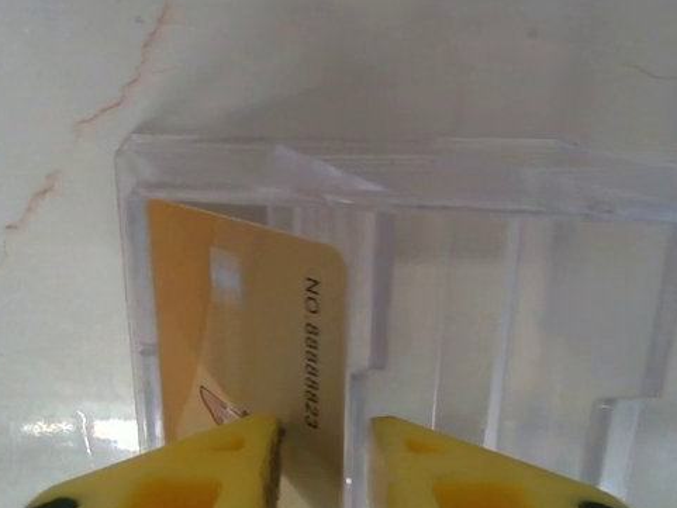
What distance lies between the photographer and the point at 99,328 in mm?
125

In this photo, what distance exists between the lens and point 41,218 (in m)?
0.117

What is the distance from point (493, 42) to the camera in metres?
0.109

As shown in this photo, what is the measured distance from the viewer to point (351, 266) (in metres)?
0.122

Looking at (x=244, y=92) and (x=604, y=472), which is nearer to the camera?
(x=244, y=92)

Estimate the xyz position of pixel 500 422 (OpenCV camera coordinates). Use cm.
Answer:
(3.8, 4.0, 13.4)

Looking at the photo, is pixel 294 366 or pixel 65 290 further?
pixel 65 290

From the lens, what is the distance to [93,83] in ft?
0.360

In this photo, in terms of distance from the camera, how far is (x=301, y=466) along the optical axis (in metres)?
0.087

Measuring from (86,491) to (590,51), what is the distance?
115 mm

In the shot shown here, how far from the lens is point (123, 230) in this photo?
11.8cm

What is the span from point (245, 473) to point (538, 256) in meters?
0.080

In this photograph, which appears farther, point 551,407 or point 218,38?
point 551,407

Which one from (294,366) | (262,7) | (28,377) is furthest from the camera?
(28,377)

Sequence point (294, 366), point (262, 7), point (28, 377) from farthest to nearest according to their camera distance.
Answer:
point (28, 377)
point (262, 7)
point (294, 366)

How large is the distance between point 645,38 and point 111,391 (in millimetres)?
139

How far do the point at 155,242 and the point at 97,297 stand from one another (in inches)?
1.15

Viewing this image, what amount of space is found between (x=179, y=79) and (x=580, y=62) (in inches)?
3.17

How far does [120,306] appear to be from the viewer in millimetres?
124

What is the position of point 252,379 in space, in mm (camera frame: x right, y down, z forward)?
(-14, 21, 91)

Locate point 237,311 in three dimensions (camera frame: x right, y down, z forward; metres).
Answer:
(-0.017, 0.009, 0.091)

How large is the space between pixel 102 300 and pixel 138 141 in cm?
3.7

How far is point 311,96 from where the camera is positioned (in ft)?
0.365
